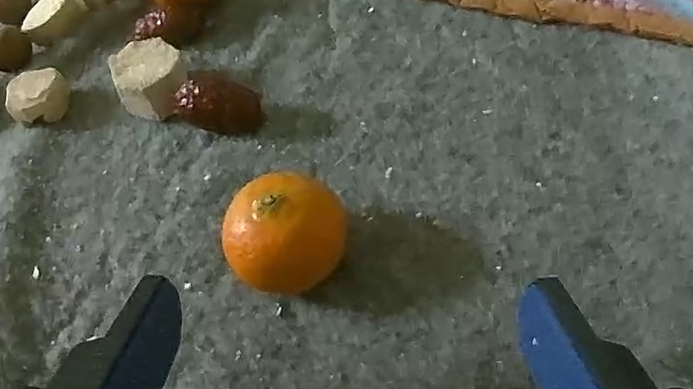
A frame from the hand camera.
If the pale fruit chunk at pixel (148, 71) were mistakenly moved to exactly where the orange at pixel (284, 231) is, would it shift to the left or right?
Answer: right
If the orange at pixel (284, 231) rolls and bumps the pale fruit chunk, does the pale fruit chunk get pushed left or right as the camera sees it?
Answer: left
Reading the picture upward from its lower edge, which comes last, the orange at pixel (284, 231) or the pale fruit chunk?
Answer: the pale fruit chunk
